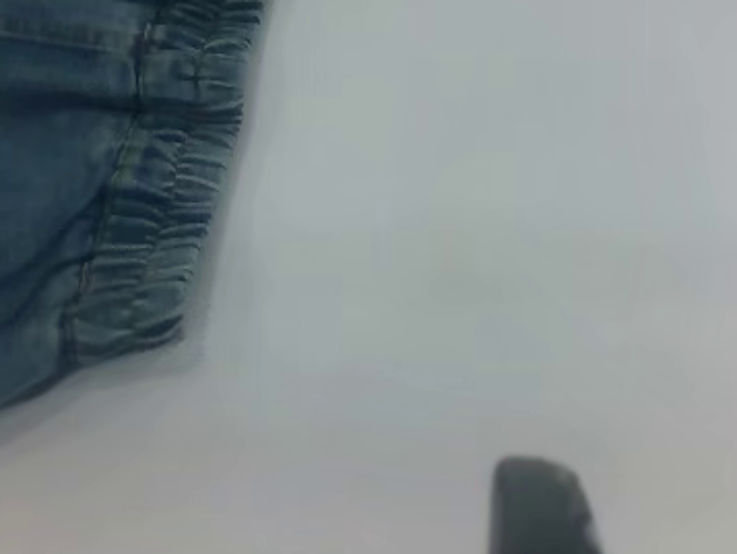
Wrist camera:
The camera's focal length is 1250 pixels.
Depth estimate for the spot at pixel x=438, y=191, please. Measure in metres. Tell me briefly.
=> Depth: 0.475 meters.
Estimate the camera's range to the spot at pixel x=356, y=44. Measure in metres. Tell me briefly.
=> Depth: 0.511 meters.
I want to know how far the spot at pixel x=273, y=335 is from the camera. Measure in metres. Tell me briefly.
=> Maybe 0.444 meters.
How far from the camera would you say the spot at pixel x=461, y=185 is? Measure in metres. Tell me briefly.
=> 0.477 meters from the camera.
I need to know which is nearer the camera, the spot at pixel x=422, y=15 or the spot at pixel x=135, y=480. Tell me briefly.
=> The spot at pixel x=135, y=480, it seems.
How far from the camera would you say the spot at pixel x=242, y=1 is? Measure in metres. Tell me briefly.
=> Maybe 0.513 meters.
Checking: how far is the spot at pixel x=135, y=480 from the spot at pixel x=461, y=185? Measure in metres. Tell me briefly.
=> Around 0.163 meters.
